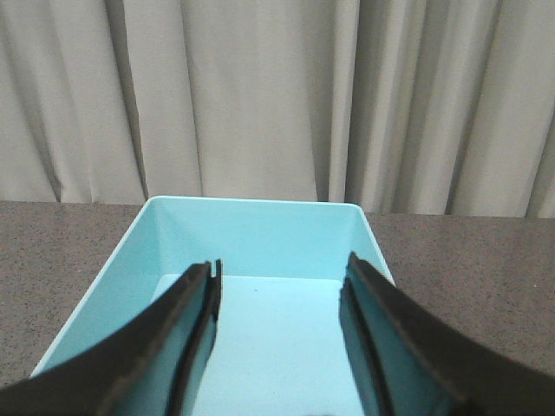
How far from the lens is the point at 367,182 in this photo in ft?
2.303

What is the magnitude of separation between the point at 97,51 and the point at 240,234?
324 millimetres

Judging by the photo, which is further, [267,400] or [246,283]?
[246,283]

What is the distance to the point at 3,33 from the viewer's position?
580 mm

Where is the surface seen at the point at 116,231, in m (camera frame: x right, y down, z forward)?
(-0.228, 0.061, 0.602)

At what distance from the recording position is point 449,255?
58.9 cm

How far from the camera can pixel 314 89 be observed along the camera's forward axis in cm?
63.5

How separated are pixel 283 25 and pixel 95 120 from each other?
0.299m

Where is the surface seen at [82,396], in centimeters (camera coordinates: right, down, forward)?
(-2.8, 2.9, 6.0)

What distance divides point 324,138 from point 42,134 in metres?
0.431

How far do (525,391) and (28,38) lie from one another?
0.690m

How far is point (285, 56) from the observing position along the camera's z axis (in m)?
0.594

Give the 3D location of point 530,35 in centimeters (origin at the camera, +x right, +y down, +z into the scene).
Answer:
(35.4, -21.5, 60.3)

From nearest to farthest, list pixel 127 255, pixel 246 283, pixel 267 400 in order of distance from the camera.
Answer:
pixel 267 400
pixel 127 255
pixel 246 283

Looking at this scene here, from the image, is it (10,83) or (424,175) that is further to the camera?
(424,175)

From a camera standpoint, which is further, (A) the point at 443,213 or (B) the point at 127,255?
(A) the point at 443,213

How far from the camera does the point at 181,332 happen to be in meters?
0.089

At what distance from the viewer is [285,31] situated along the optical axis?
1.903 ft

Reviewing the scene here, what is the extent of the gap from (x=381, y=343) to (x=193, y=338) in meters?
0.042

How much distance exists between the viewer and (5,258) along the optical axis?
0.532m

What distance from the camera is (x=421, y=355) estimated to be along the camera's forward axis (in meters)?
0.071

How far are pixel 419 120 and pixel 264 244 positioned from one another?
35.0cm

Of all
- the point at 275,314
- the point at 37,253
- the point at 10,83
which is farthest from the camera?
the point at 10,83
